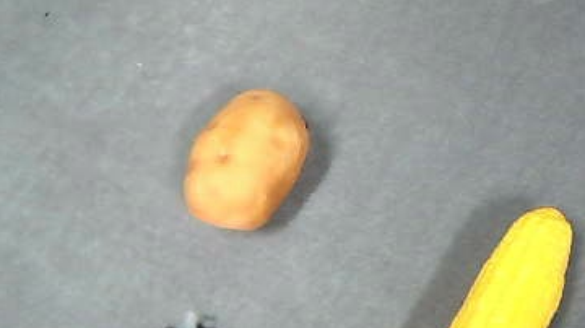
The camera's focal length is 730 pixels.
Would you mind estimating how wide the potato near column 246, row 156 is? That'd be about 63 mm.
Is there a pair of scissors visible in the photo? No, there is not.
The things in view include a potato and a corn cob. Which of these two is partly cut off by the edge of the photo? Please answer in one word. Corn
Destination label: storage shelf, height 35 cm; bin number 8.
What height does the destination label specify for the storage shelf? The label specifies a height of 35 cm for the storage shelf.
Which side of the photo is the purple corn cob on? The corn cob is yellow rather than purple, and it is on the right side of the photo.
